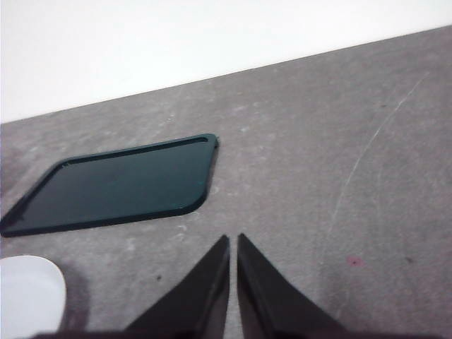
<question>In the left-right direction, how far is the grey round plate located at column 27, row 296 from the fingers?
Options: 7.2 in right | 7.2 in left</question>
<answer>7.2 in left</answer>
<question>How far must the end effector move forward until its tips are level with the black tray located at column 116, row 186?
Options: 10.7 in | 5.5 in</question>
<answer>10.7 in</answer>
<question>Is the black tray located at column 116, row 186 rightward of where the gripper currently is?
Options: No | Yes</question>
<answer>No</answer>
<question>how far do the fingers have to go forward to get to the grey round plate located at column 27, row 296
Options: 4.8 in | 8.3 in</question>
<answer>4.8 in</answer>
<question>Homework: in the wrist camera image, how far above or below the gripper axis is the grey round plate located at column 27, row 296?
Options: 5.5 in up | 5.5 in down</question>
<answer>5.5 in down</answer>
